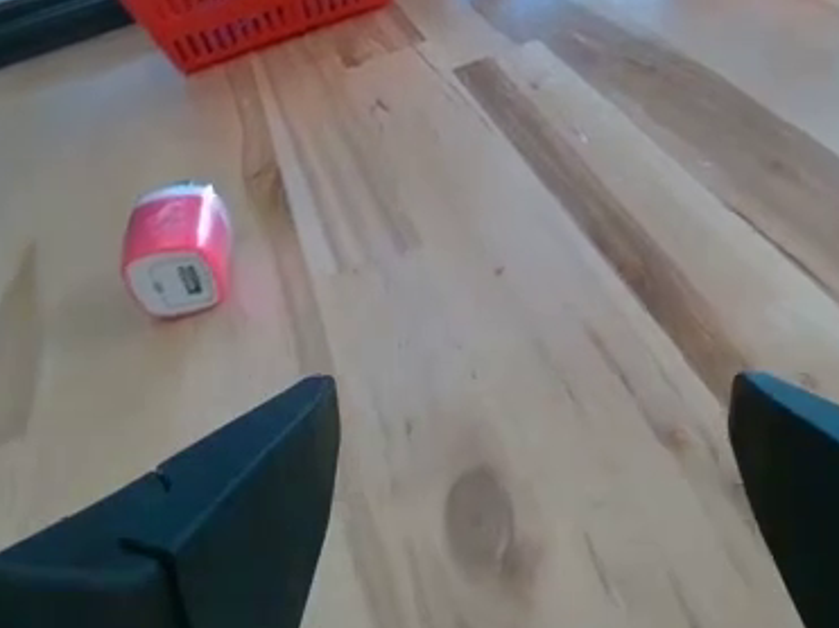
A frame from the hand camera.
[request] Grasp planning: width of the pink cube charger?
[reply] 0.032 metres
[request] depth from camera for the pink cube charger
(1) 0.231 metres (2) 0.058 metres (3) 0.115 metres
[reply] 1
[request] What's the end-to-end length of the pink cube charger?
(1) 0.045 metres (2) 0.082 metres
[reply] 1
